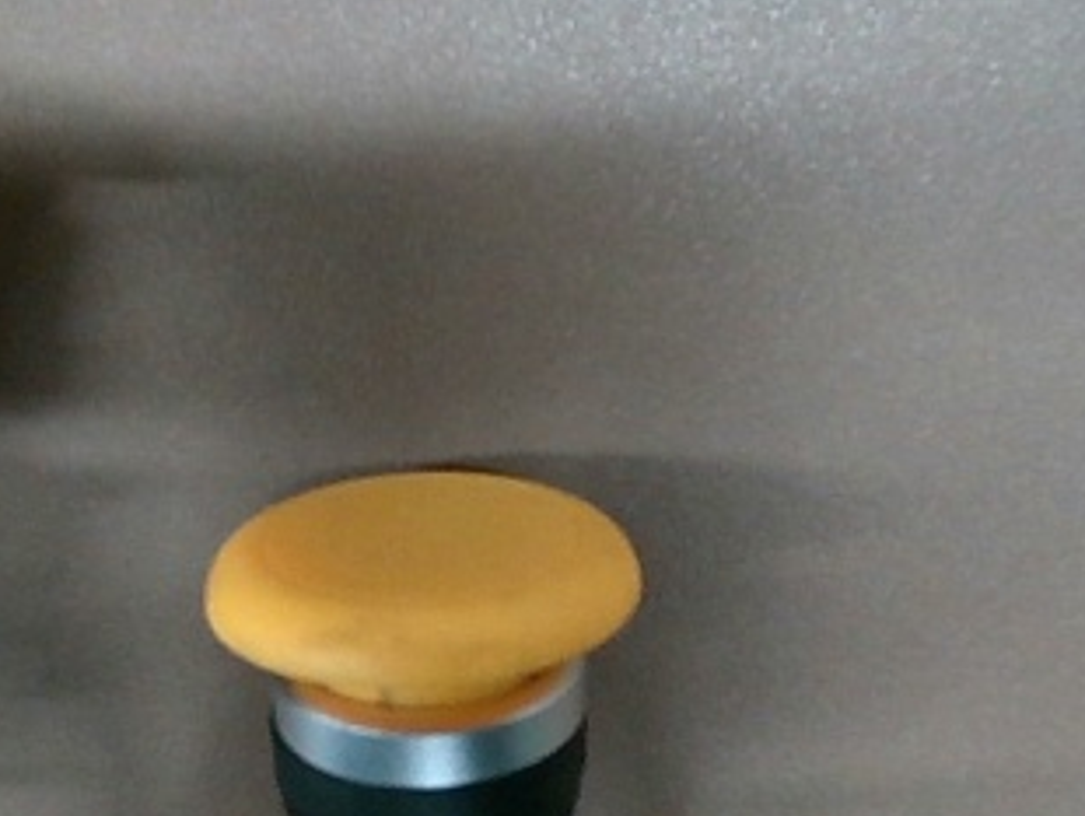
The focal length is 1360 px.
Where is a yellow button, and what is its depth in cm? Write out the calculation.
Pixel: (397, 586)
Opposite edges: (208, 590), (638, 590)
Apparent size = 638 − 208 = 430 px
Actual size ≈ 3.9 cm
Depth = focal length × actual size / apparent size = 1360 × 3.9 / 430 = 12.3 cm
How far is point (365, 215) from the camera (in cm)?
13.9
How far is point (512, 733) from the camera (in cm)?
12.0
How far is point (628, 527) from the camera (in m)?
0.148
